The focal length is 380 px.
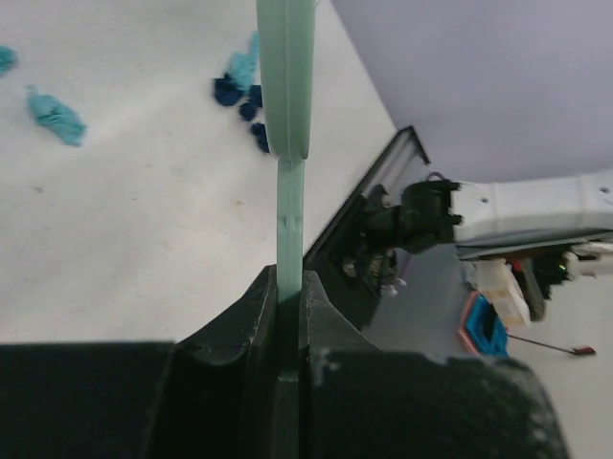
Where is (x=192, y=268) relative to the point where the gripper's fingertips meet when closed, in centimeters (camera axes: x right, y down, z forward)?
(-10.3, 1.6, 21.7)

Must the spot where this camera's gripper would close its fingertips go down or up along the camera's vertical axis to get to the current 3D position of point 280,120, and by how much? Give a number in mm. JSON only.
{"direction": "up", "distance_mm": 47}

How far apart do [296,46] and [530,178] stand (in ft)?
2.545

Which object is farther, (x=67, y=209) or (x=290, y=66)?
(x=67, y=209)

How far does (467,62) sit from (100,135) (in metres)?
0.593

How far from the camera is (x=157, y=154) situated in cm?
36.0

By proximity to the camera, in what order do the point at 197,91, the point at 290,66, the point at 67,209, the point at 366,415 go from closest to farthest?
the point at 366,415
the point at 290,66
the point at 67,209
the point at 197,91

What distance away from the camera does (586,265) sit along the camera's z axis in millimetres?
1219

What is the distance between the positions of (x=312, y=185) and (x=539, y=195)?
0.278m

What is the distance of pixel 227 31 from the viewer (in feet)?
1.491

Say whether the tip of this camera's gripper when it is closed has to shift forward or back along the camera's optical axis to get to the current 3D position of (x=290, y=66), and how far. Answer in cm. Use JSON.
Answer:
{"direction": "back", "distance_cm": 6.1}

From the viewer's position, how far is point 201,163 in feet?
1.295

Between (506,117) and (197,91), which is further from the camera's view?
(506,117)

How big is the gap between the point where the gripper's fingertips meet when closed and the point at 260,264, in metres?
0.283

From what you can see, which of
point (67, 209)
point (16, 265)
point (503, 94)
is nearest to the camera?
point (16, 265)

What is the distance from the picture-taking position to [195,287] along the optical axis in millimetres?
365

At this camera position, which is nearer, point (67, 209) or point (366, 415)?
point (366, 415)

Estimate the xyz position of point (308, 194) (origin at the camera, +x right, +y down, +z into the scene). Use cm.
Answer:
(0.6, -5.3, 50.9)

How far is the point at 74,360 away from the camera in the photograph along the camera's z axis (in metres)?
0.033

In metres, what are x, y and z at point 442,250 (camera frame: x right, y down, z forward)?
(0.285, 0.034, 0.781)

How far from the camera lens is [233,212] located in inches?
16.28

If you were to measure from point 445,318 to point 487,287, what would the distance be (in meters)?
0.165

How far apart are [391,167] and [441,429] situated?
2.240 ft

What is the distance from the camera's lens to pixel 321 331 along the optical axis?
3.26 inches

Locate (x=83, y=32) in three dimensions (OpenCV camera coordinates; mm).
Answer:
(-195, -178, 329)

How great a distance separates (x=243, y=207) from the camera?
425mm

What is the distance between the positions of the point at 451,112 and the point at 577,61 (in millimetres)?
198
